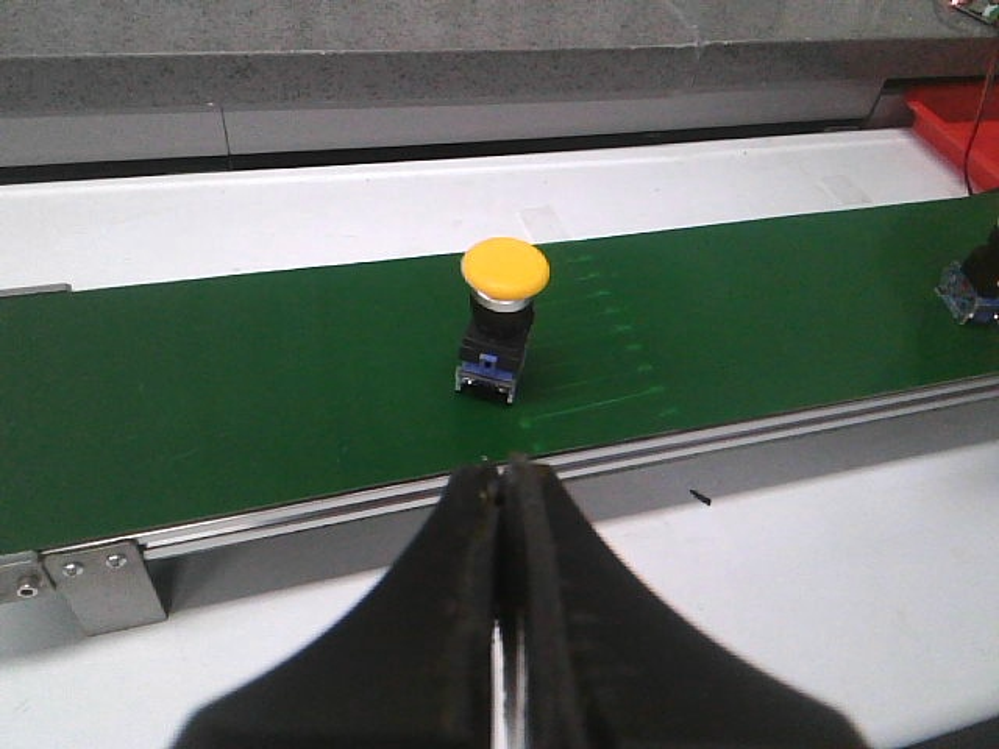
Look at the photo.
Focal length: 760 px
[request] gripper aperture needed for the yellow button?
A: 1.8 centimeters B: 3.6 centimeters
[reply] B: 3.6 centimeters
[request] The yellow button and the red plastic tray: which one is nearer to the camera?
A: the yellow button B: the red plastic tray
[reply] A: the yellow button
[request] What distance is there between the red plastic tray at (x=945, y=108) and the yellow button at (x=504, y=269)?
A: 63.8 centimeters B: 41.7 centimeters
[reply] A: 63.8 centimeters
